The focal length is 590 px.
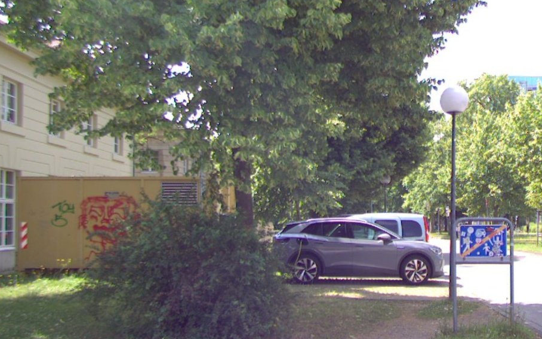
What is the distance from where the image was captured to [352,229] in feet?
48.2

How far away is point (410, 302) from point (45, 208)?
10922 millimetres

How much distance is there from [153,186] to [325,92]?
10.1m

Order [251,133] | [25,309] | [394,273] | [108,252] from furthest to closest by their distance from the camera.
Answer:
[394,273] → [25,309] → [108,252] → [251,133]

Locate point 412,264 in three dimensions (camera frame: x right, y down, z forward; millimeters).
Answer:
(3539, 2279, 14333)

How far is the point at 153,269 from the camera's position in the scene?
6.68 metres

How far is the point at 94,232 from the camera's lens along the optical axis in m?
6.92

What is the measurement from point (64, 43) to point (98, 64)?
0.53 metres

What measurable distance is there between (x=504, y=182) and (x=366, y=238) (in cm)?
2525

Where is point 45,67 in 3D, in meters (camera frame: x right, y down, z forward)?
(-2.75, -1.20, 8.03)

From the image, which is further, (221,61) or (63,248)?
(63,248)

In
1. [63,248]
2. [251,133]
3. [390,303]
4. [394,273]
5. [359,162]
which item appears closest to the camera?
[251,133]

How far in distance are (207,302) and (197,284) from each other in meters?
0.22

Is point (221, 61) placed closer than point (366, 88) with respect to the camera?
Yes

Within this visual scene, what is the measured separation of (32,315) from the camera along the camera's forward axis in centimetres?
896

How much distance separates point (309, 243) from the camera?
14.7 metres

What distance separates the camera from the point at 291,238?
14783 mm

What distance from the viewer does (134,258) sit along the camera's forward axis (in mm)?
6605

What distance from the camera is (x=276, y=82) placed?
670cm

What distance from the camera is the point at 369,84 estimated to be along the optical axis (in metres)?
7.44

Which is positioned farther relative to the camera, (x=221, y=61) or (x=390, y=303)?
(x=390, y=303)

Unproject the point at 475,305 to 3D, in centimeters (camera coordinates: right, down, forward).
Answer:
(381, 243, 1050)

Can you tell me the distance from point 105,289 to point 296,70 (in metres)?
3.40
